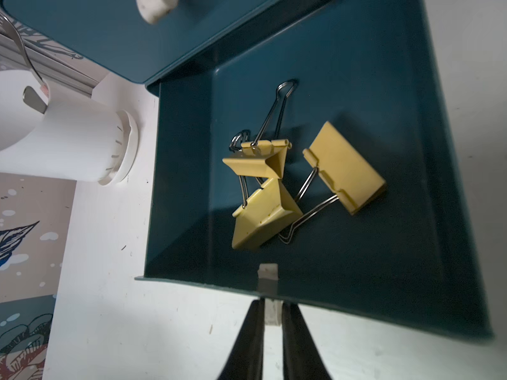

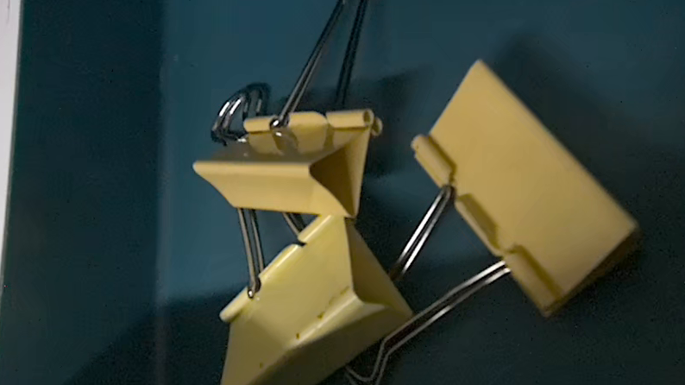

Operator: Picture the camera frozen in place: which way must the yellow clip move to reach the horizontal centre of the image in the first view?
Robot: Left
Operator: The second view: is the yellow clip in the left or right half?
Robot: Right
